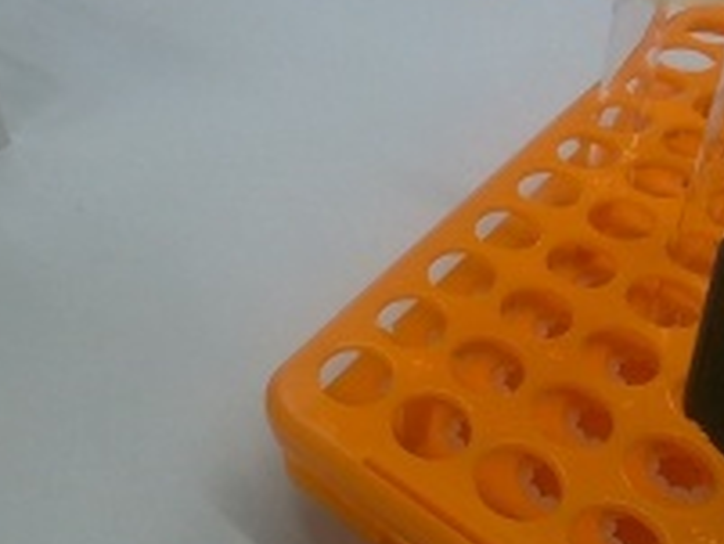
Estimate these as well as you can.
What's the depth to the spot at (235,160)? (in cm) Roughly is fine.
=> ~34 centimetres
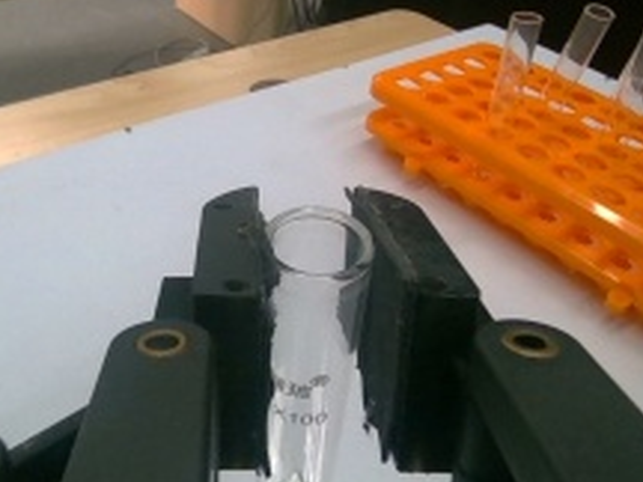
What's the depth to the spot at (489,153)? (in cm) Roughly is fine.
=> ~37 centimetres
